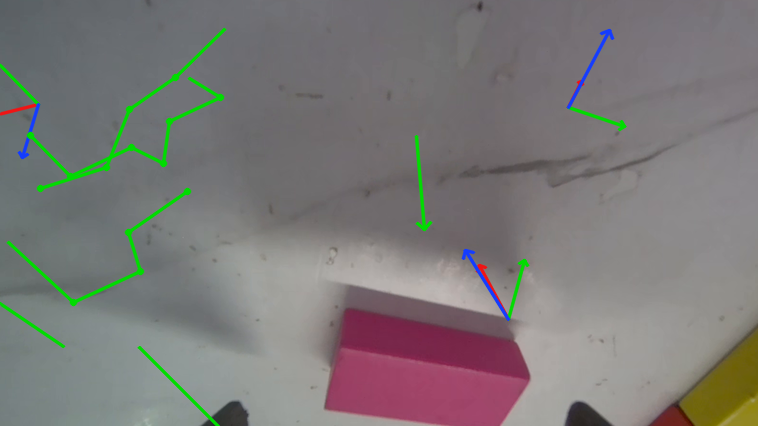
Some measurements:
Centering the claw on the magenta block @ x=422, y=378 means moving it 0.00 m to the right and 0.01 m up.
